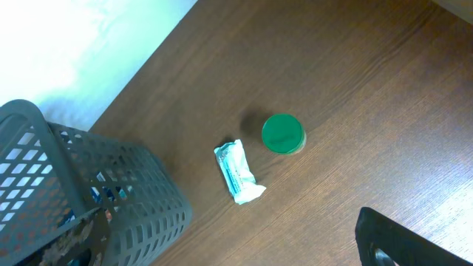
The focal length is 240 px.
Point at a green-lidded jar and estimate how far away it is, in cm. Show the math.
Pixel: (283, 133)
Opposite edges: (261, 134), (305, 134)
Apparent size = 305 - 261 = 44 px
Actual size ~ 7.0 cm
Depth = focal length * actual size / apparent size = 240 * 7.0 / 44 = 38.2 cm
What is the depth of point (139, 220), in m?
0.339
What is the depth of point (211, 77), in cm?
54.7
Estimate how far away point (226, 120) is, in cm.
52.0
